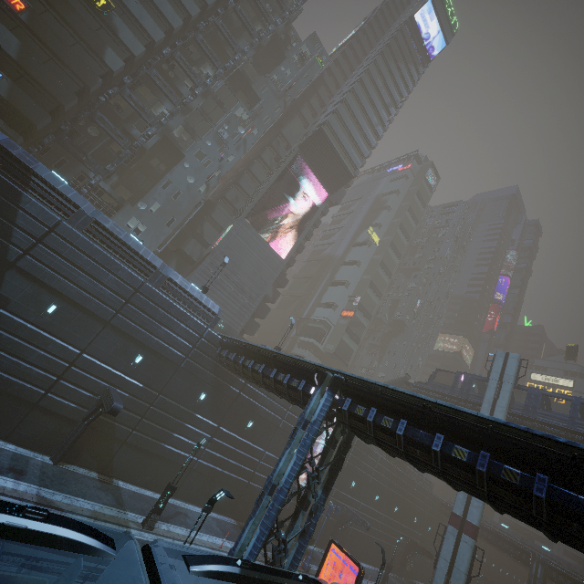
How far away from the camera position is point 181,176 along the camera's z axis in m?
34.8

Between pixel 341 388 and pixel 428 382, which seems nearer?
pixel 341 388

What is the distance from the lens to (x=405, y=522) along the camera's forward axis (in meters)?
42.9

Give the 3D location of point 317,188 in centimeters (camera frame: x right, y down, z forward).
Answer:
(547, -2258, 6366)

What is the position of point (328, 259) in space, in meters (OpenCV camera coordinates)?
(9.32, -8.17, 73.62)

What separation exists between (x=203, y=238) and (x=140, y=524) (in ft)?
97.8

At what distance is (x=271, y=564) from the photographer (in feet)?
43.2

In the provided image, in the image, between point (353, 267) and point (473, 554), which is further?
point (353, 267)

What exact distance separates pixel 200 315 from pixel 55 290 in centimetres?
959

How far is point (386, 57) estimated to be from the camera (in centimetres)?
5141

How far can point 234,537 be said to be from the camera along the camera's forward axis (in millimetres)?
22781

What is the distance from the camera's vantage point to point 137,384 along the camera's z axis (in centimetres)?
2089

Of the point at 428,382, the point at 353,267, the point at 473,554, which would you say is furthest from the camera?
the point at 353,267

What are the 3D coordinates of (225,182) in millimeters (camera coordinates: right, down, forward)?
(-10840, -18016, 47844)

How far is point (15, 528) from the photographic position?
502 cm

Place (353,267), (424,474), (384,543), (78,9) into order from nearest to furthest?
(78,9), (384,543), (424,474), (353,267)

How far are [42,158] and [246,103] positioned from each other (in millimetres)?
26539

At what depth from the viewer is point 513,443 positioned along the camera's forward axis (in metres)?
8.38

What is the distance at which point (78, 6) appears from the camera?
26516 mm

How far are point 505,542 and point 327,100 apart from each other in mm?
73929

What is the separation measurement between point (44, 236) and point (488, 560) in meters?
95.6

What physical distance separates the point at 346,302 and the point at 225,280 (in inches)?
1305

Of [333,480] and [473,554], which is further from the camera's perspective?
[473,554]
